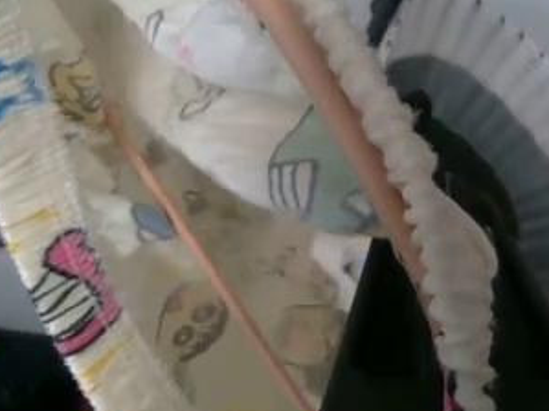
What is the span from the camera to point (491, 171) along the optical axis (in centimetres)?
99.3

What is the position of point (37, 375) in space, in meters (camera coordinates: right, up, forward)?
(-0.290, -0.211, 0.802)

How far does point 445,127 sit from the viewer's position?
1.015 metres

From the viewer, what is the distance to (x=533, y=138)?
0.860m

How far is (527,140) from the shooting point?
2.864ft

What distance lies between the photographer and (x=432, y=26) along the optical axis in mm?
817

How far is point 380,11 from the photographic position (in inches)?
27.24

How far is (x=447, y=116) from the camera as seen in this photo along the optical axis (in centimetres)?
99.5

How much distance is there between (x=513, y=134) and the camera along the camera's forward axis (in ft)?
2.934

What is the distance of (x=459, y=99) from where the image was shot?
943 millimetres
